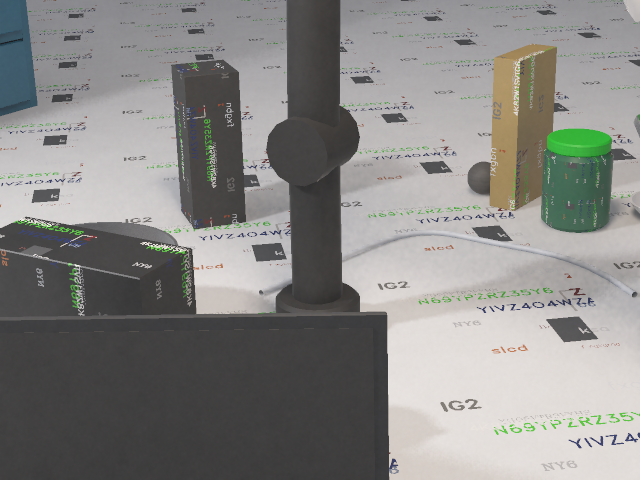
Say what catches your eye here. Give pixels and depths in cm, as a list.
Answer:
- box (521,123): 145.5 cm

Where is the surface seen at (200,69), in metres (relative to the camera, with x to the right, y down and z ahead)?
(-0.143, -0.204, 1.418)

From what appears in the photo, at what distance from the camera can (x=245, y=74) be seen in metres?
2.22

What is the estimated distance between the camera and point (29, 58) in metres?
2.00

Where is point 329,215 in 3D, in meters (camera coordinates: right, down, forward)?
(0.009, -0.023, 1.125)

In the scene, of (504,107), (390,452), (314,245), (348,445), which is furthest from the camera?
(504,107)

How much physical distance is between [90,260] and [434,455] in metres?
0.33

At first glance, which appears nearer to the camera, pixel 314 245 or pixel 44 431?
pixel 44 431

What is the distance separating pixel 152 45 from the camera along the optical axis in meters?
2.48

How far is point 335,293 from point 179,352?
1.395 ft

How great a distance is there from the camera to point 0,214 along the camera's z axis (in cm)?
152.2

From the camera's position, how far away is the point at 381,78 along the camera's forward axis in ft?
7.10

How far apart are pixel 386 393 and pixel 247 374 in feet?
0.29

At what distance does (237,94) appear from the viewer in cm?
141.4

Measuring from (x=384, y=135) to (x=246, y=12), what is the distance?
110.0cm

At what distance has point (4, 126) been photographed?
1917 millimetres

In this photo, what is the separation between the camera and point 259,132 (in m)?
1.85

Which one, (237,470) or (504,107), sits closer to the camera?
(237,470)
